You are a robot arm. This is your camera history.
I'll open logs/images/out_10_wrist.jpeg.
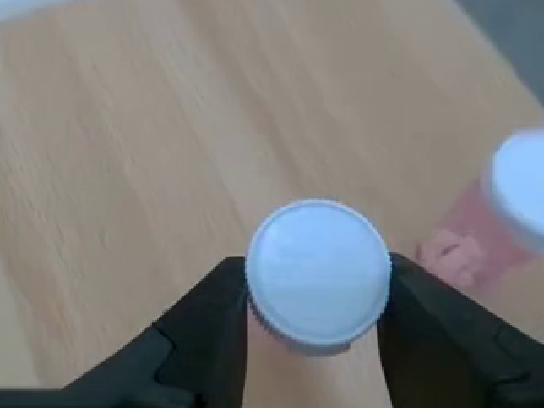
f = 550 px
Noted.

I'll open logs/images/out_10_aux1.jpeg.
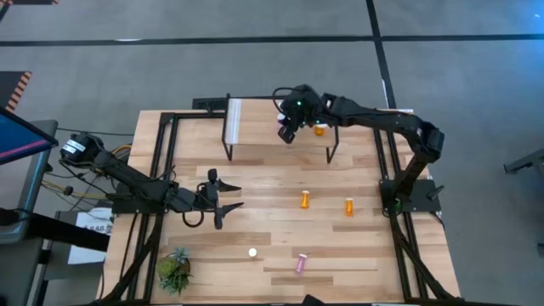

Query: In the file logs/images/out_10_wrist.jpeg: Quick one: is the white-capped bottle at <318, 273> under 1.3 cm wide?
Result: No
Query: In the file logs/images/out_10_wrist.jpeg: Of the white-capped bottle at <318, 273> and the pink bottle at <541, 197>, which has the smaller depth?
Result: white-capped bottle
